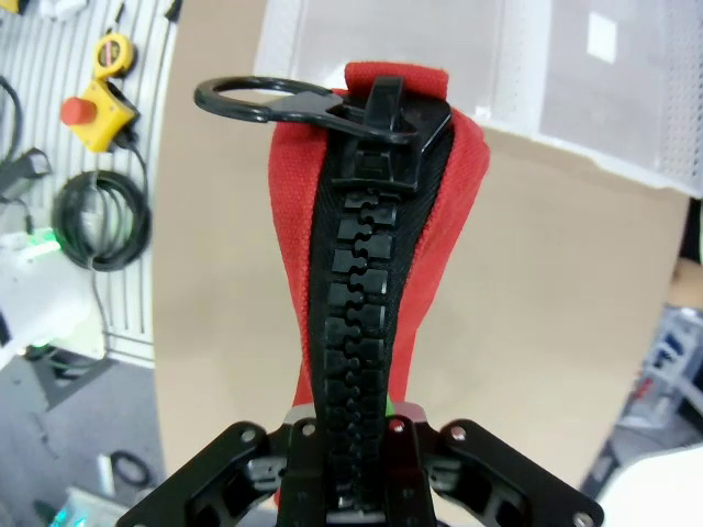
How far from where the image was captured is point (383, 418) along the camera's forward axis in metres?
0.100

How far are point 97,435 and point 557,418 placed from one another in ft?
6.437

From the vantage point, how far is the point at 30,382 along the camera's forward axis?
977 millimetres

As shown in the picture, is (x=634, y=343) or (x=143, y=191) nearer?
(x=634, y=343)

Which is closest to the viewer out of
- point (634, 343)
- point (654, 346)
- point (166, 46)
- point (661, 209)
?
point (661, 209)

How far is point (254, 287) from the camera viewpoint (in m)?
0.391

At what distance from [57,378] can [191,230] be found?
3.951 feet

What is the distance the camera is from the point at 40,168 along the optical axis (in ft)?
1.503

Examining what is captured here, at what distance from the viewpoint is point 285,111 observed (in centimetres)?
9.3

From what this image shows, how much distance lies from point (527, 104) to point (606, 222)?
0.591ft

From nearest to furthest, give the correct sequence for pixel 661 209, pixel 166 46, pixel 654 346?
pixel 661 209
pixel 166 46
pixel 654 346

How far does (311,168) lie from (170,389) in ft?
1.389

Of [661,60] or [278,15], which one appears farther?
[661,60]

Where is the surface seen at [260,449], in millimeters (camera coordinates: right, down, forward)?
(-27, 52, 107)

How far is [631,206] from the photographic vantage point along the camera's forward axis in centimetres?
35.6

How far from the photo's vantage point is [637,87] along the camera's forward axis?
1.045 feet

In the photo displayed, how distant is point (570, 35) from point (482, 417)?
43.1 cm

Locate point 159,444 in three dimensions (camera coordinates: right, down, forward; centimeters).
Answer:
(-86.7, 78.0, 154.9)

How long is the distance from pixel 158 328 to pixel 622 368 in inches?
21.89

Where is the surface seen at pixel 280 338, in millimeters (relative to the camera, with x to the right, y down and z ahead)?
(-73, 69, 405)

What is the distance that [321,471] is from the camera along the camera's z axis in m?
0.094

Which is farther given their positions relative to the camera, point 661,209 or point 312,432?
point 661,209

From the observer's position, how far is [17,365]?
0.966 metres
